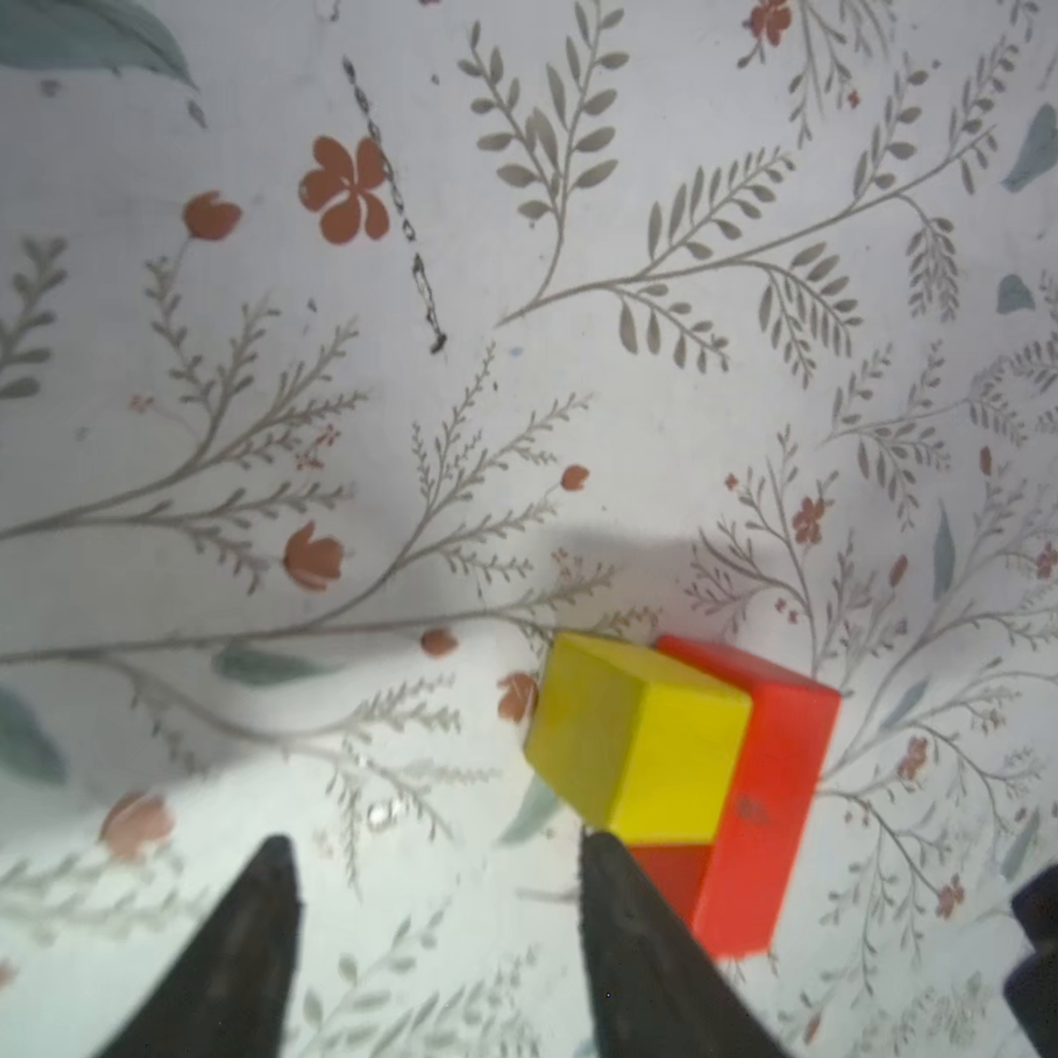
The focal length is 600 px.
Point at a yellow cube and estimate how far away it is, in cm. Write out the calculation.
Position in the image: (634, 742)
Opposite edges: (535, 717), (732, 772)
Apparent size = sqrt((732 - 535)**2 + (772 - 717)**2) = 205 px
Actual size ~ 4.1 cm
Depth = focal length * actual size / apparent size = 600 * 4.1 / 205 = 12.0 cm
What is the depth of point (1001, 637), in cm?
21.9
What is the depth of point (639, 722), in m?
0.109
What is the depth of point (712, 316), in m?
0.140
